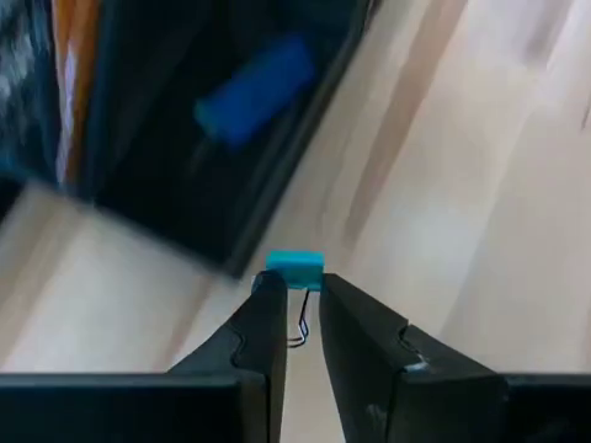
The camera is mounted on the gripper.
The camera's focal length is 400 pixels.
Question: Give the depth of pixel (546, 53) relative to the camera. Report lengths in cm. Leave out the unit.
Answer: 18.5

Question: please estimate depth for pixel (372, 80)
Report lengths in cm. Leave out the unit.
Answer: 18.3

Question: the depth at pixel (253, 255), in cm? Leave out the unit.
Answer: 16.3

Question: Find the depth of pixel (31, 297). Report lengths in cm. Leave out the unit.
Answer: 16.0

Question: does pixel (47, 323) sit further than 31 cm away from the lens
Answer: No.

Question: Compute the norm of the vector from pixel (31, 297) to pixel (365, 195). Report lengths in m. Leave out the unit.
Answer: 0.146

